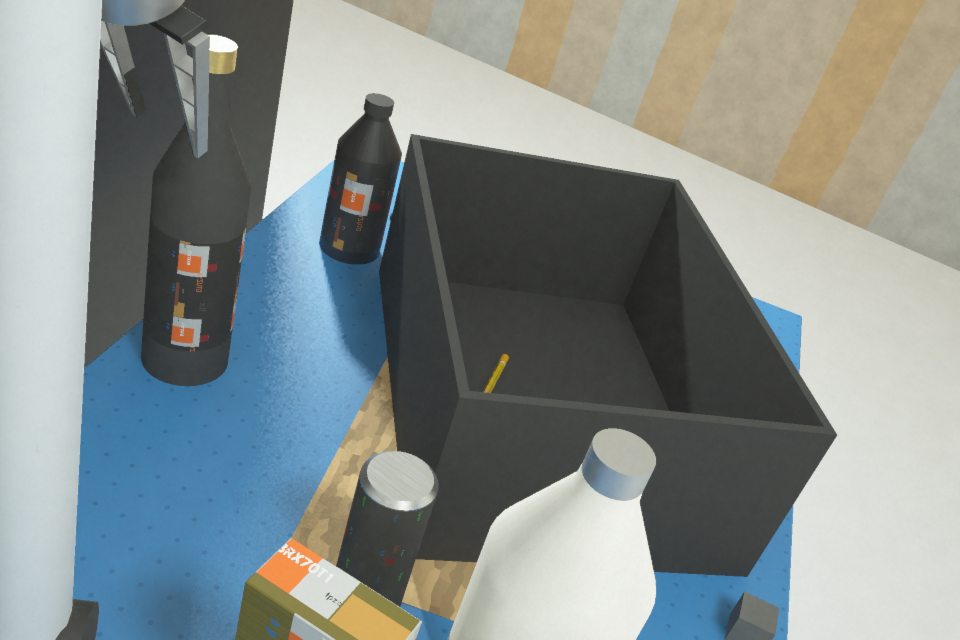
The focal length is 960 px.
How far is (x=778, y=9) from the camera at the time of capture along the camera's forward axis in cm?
314.5

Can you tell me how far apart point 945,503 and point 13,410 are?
2.200 m

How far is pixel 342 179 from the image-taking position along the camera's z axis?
100.9cm

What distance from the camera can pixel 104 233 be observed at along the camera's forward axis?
1014 millimetres

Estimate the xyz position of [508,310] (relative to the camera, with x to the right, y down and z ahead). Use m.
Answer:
(0.032, -0.011, 1.061)

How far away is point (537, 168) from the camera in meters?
1.004

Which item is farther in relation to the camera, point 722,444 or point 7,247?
point 722,444

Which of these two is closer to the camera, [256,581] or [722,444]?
[256,581]

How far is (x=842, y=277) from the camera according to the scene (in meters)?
2.979

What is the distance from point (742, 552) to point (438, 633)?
274 mm

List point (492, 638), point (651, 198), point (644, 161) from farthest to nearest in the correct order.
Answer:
point (644, 161)
point (651, 198)
point (492, 638)

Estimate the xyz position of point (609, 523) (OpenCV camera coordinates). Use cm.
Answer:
(5.8, 9.2, 43.2)

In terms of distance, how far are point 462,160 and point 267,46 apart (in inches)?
15.23

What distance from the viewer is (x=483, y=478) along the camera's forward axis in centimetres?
70.7

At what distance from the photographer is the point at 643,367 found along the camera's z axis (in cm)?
103.9

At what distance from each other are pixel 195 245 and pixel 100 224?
29.9cm

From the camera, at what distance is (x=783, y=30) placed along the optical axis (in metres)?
3.166
